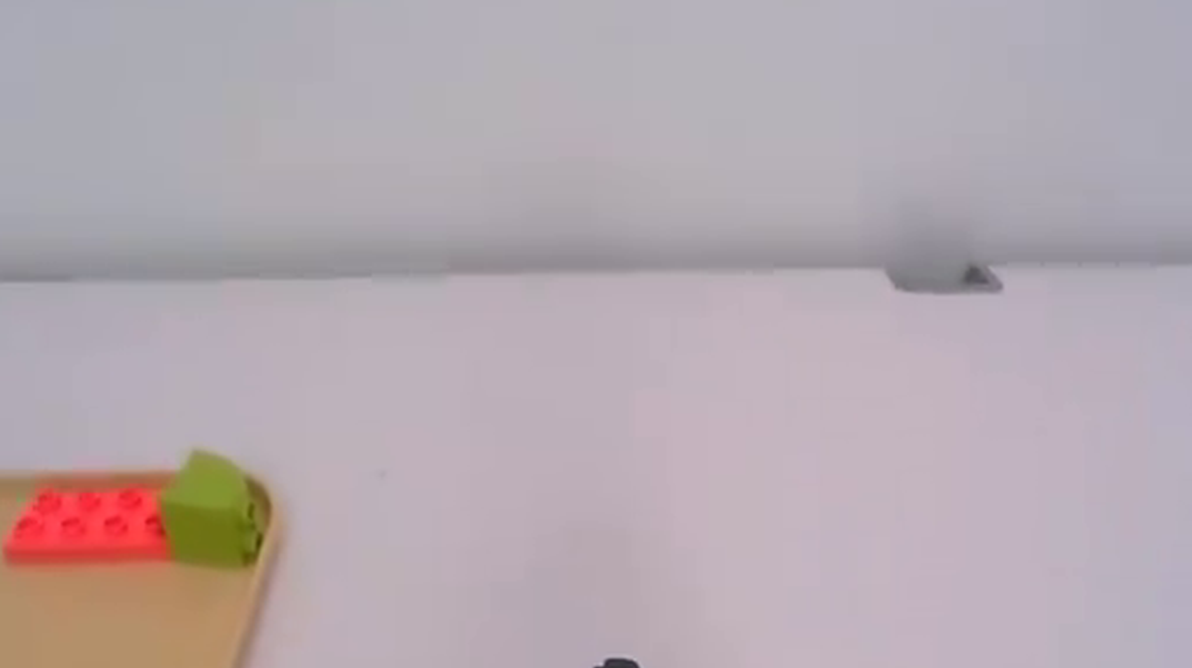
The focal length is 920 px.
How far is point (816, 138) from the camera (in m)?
0.549
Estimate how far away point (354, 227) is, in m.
0.567
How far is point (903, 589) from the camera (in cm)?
35.2
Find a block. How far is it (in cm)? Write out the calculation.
Position in the image: (68, 526)
Opposite edges: (15, 526), (162, 526)
Size in pixels = 162 - 15 = 147 px
Actual size ≈ 5.8 cm
Depth = focal length × actual size / size in pixels = 920 × 5.8 / 147 = 36.3 cm
